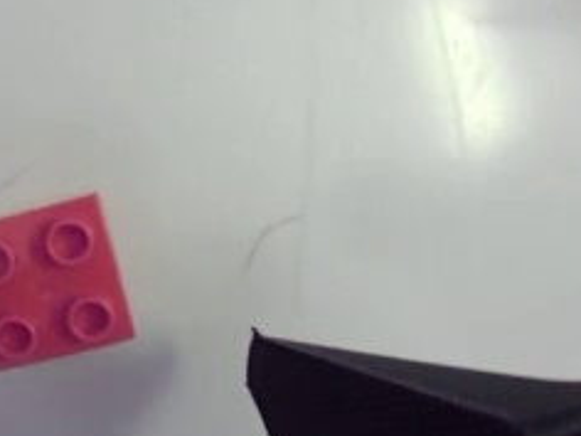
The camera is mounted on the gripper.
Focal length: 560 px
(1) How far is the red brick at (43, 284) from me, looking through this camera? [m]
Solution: 0.106 metres
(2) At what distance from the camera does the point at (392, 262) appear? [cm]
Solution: 15.2 centimetres
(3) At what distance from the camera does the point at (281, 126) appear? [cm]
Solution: 13.8 centimetres
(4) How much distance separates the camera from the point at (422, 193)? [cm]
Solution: 15.4 centimetres
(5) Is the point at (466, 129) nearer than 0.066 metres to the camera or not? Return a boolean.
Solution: false
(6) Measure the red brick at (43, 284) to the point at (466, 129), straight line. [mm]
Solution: 122 millimetres
